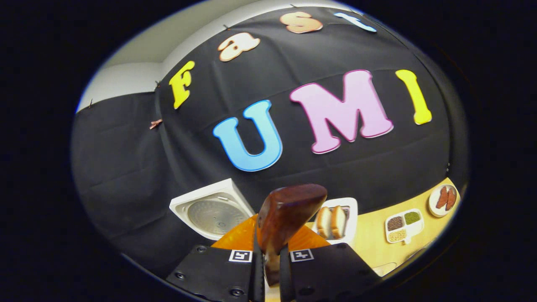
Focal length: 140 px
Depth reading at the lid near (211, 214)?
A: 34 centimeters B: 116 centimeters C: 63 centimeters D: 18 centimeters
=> A
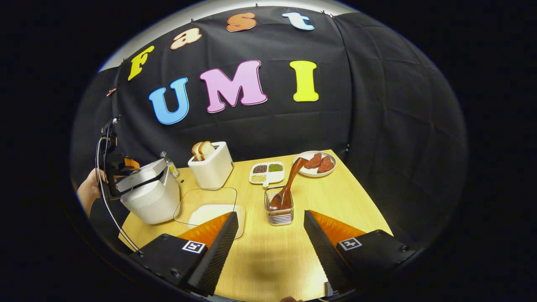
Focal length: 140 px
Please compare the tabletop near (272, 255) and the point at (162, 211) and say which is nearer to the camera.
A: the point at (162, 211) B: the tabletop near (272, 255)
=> B
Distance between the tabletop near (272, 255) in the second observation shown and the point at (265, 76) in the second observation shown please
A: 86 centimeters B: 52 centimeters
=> A
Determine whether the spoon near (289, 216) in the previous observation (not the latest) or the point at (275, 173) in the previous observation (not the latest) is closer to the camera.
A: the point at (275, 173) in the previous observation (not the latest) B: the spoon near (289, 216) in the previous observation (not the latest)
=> B
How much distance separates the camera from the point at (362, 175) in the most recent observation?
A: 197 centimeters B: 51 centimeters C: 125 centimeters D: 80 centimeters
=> D
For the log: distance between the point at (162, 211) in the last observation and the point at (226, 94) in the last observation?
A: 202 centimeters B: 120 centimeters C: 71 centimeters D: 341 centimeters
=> C
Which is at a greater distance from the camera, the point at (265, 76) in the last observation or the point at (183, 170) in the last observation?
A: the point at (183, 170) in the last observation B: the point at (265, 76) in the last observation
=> A
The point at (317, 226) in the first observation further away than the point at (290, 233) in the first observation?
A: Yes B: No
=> A
